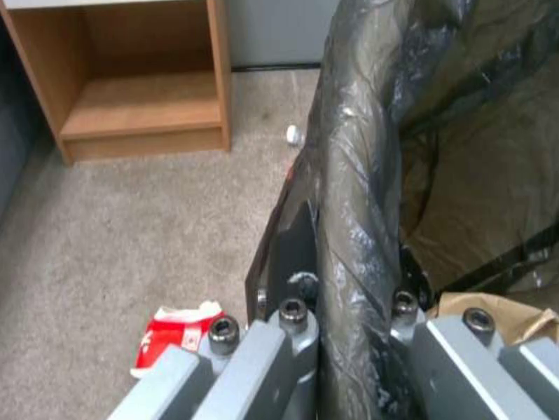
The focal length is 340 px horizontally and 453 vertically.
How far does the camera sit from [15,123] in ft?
2.536

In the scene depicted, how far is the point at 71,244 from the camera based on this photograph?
2.153 feet

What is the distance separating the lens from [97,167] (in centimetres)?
78.9

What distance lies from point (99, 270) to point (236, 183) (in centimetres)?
29.5

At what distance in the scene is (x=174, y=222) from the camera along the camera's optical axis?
0.687 m

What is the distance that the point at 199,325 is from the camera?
20.11 inches

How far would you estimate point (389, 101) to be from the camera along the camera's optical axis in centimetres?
12.6

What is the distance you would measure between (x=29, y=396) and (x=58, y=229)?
0.272 metres

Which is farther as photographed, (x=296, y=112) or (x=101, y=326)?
(x=296, y=112)

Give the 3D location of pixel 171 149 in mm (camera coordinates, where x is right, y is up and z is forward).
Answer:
(-249, 104, 811)

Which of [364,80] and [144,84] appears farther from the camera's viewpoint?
[144,84]

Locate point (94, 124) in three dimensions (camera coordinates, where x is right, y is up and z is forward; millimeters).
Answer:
(-412, 143, 778)

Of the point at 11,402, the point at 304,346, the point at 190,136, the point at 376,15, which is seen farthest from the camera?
the point at 190,136

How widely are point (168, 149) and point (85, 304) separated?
0.330 meters

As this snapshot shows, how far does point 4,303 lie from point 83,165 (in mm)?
290

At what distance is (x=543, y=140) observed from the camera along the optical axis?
8.74 inches

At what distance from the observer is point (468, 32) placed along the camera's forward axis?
0.160 meters

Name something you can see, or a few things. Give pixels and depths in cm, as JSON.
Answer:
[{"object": "red-and-white carton", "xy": [178, 328], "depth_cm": 50.9}]
